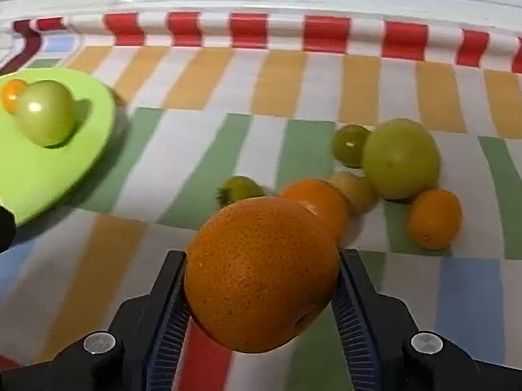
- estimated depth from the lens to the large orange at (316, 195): 221 millimeters
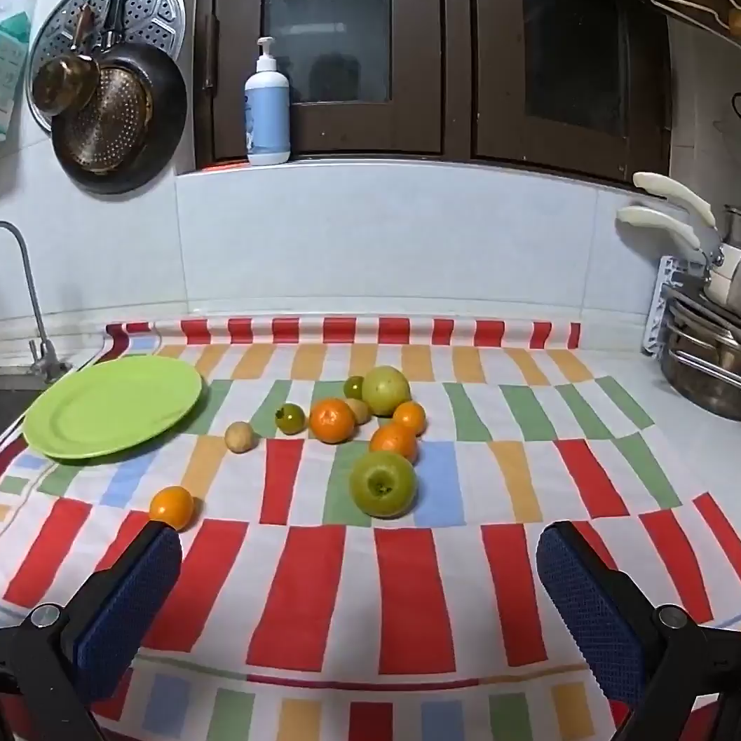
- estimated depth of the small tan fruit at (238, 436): 376 millimeters
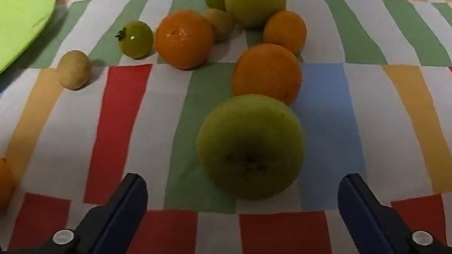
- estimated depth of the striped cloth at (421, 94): 190 millimeters
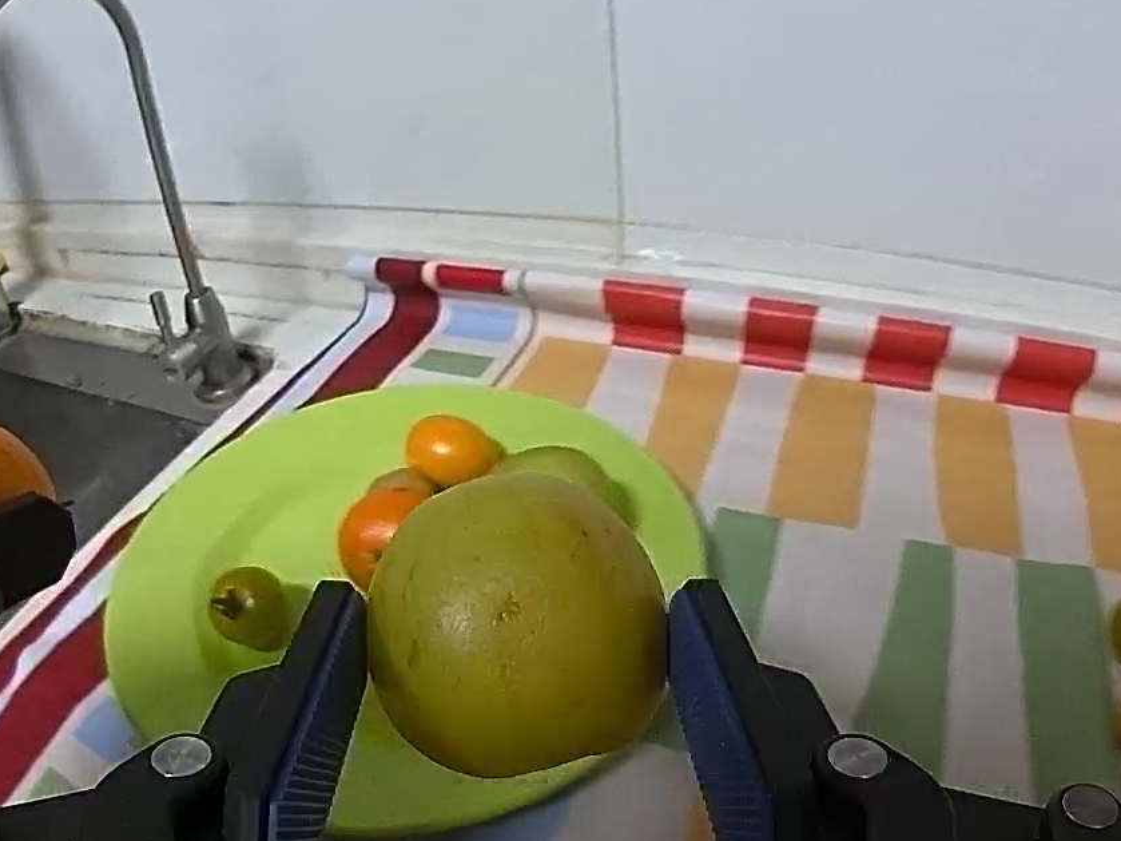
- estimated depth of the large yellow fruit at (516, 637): 106 millimeters
